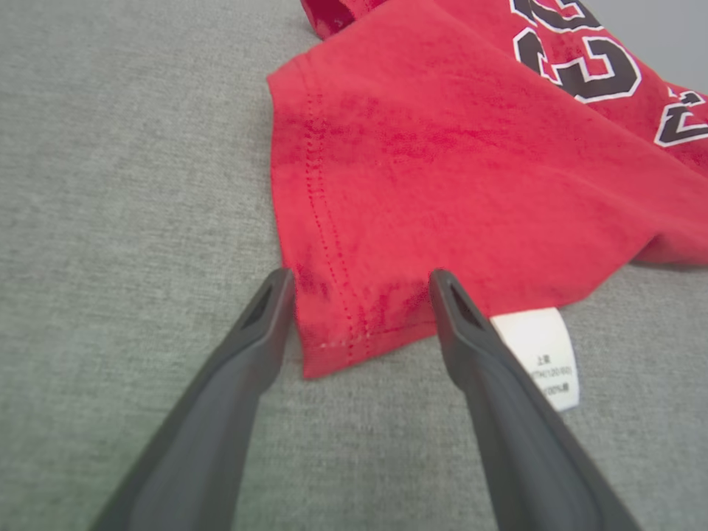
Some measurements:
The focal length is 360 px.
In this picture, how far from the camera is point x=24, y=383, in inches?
3.4 in

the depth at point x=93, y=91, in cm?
13.3 cm

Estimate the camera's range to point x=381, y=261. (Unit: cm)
11.5 cm

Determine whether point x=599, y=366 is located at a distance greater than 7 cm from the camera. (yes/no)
yes

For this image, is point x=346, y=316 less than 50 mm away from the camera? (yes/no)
no

